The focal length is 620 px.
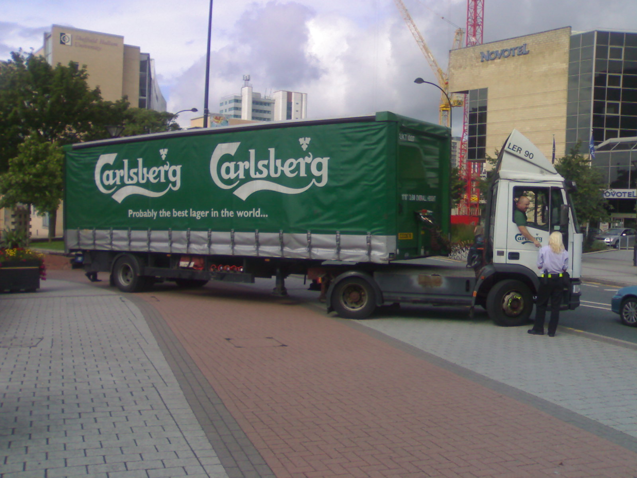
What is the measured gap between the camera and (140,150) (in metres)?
14.6

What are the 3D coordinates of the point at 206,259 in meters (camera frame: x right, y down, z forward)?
(-2.45, 0.45, 13.48)

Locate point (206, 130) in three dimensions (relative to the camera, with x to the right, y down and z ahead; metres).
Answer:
(-2.38, -2.31, 13.16)

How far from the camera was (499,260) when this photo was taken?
10570 mm

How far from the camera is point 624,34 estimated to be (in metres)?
57.8

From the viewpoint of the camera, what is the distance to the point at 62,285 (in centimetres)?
1725

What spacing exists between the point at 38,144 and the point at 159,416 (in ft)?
93.1

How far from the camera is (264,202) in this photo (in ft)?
40.3

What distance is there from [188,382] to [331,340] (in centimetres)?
312

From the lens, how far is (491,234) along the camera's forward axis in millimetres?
10852

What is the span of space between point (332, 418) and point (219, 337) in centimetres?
404

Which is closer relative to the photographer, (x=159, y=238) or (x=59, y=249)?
(x=159, y=238)

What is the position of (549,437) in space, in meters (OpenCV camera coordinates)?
(1.97, 1.69, 5.27)

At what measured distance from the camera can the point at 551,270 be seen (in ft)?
31.9

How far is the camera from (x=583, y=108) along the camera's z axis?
60.5m

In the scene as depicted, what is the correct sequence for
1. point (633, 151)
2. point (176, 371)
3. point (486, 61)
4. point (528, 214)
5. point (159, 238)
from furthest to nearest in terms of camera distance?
1. point (486, 61)
2. point (633, 151)
3. point (159, 238)
4. point (528, 214)
5. point (176, 371)

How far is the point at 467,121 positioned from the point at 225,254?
6312 centimetres

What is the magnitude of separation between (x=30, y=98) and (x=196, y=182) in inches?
961

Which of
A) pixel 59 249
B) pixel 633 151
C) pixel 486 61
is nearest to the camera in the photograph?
pixel 59 249

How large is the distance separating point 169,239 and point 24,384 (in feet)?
24.5

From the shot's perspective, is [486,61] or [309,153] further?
[486,61]

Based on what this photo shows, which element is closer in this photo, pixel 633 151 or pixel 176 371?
pixel 176 371

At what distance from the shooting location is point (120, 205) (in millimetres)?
14961
